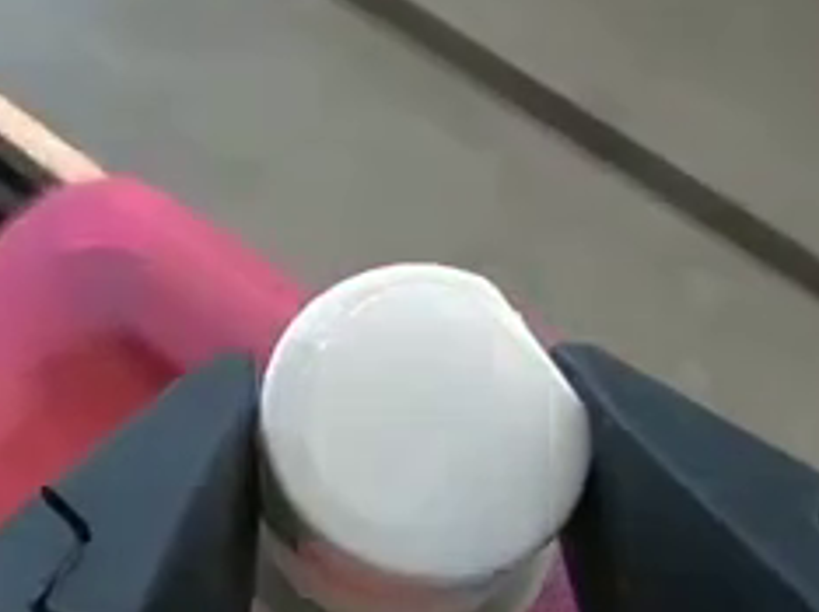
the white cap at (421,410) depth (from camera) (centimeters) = 8.9
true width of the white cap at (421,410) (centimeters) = 2.4
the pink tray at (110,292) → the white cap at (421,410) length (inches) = 7.8
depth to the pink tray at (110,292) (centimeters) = 27.7
